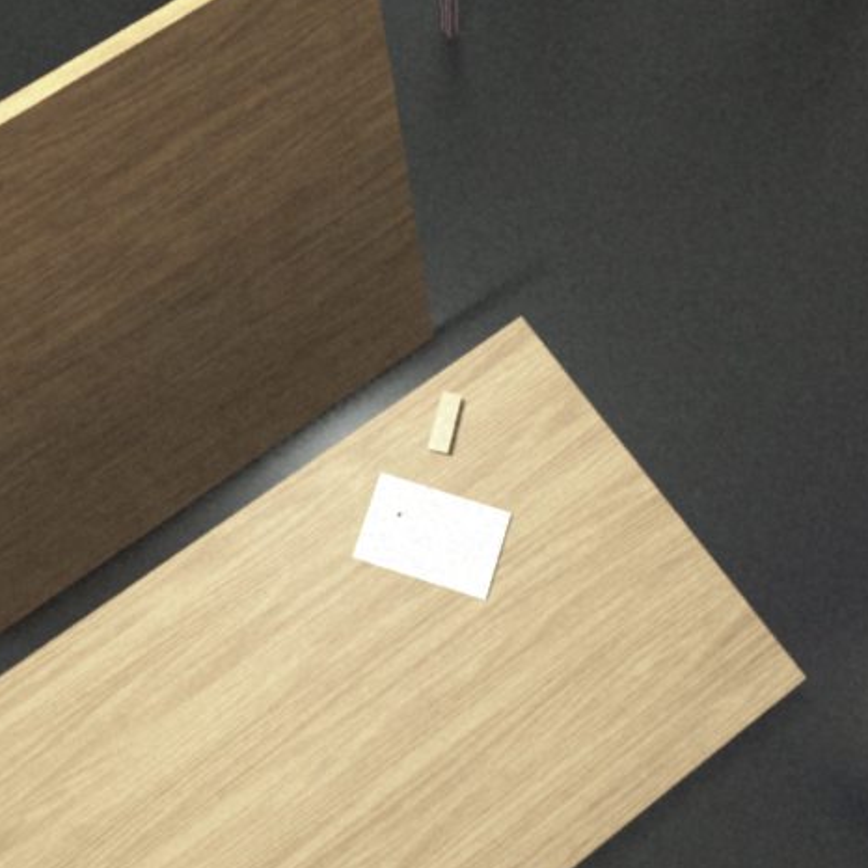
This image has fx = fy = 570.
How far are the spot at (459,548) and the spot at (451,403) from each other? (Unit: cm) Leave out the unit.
20.4
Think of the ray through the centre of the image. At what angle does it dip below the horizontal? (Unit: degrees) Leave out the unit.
78
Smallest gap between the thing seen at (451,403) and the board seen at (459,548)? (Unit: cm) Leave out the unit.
5.2
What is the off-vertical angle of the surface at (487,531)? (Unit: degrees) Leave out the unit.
90
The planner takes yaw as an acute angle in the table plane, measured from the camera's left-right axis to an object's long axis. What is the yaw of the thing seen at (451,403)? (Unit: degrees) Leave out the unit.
76
